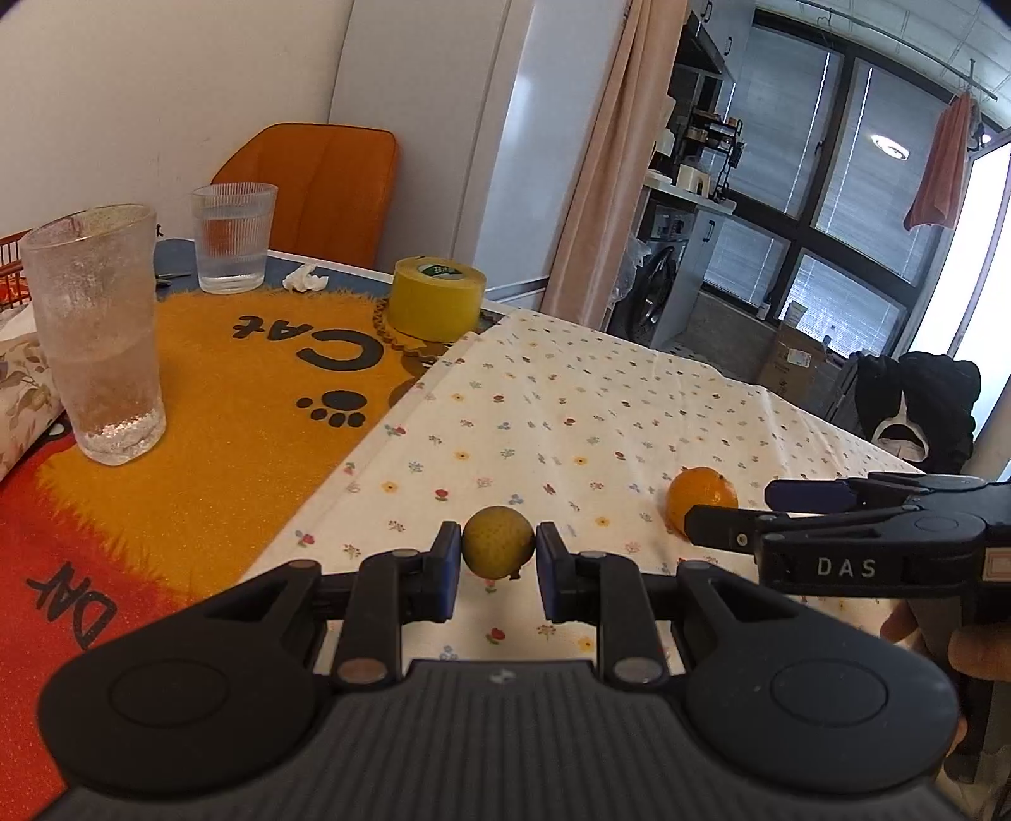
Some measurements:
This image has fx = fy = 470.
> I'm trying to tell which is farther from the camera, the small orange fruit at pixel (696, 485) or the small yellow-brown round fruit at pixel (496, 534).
The small orange fruit
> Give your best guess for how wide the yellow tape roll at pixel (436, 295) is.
Approx. 3.0 inches
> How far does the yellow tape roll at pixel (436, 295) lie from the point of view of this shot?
Approx. 14.2 inches
